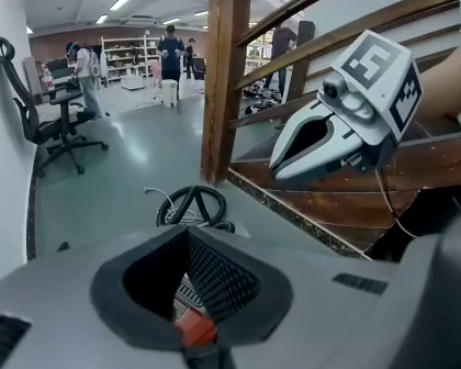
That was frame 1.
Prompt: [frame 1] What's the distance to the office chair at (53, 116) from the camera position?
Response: about 0.68 m

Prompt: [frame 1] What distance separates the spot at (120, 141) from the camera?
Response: about 1.46 m

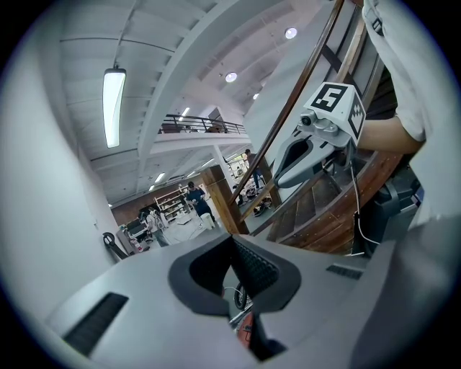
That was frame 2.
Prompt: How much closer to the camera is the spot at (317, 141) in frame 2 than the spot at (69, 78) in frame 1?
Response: 2.25 m

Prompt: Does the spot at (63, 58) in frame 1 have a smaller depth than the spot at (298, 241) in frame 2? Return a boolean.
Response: false

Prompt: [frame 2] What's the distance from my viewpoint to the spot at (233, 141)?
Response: about 5.00 m

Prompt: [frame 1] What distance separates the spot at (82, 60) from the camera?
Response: about 1.34 m

